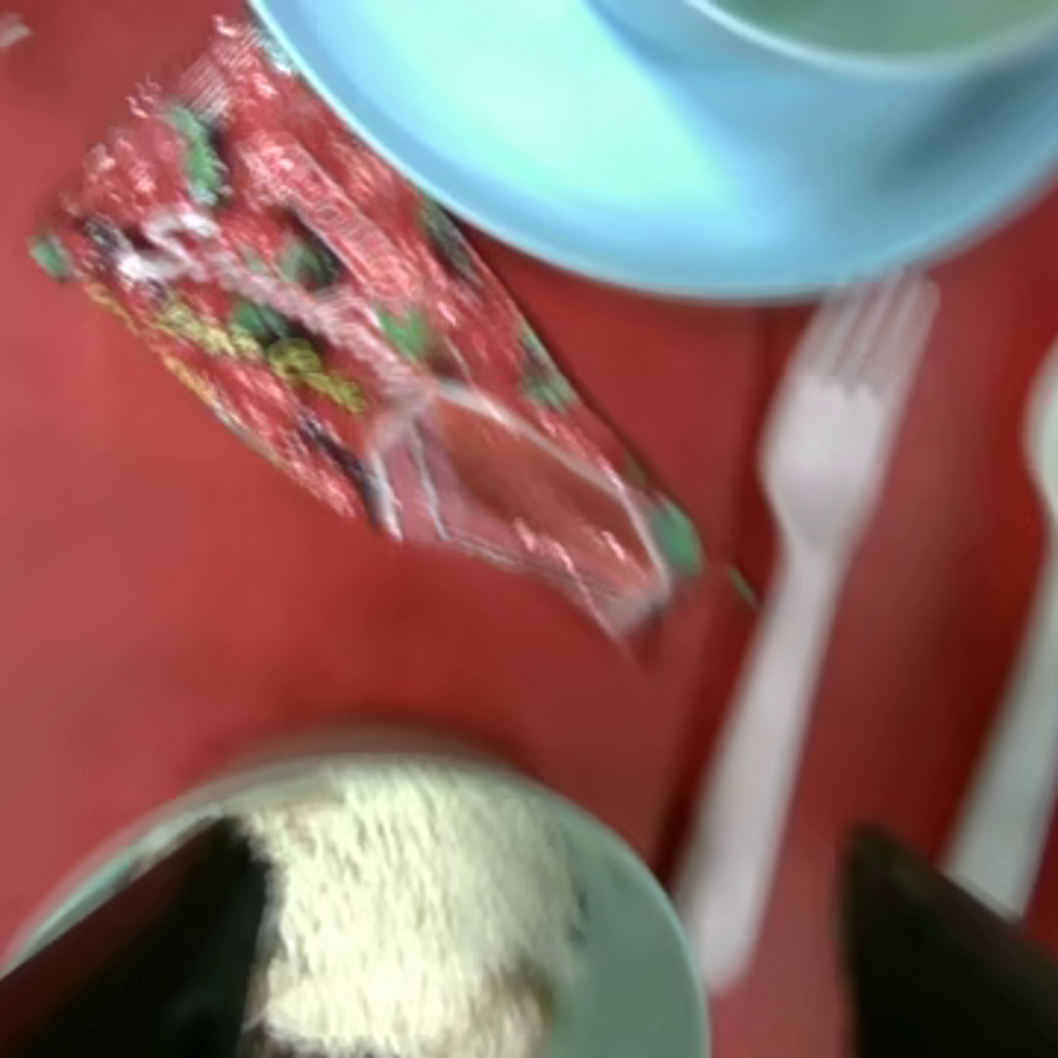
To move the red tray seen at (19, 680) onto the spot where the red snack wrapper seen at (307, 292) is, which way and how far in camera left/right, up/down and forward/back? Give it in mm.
55 millimetres to the right, 71 millimetres up, 5 millimetres back

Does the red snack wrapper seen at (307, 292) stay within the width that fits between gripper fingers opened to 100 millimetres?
yes

